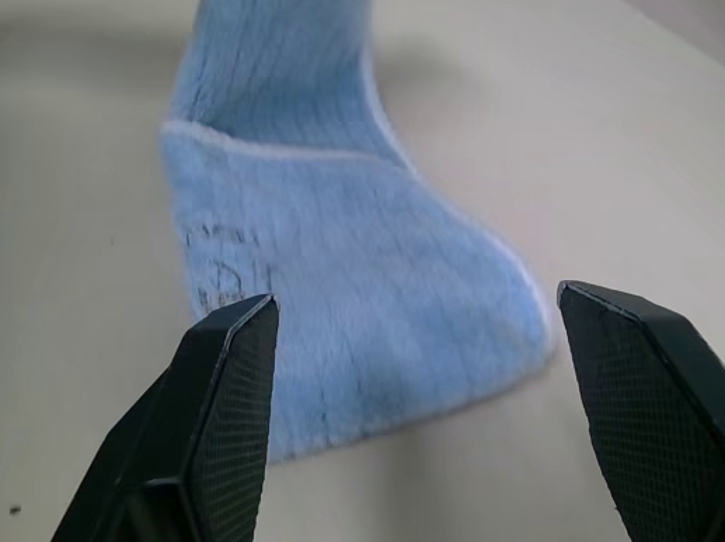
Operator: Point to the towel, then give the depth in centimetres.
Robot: (331, 252), 21.2 centimetres
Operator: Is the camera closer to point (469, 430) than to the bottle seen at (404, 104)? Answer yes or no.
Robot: I don't see any bottle in this image.
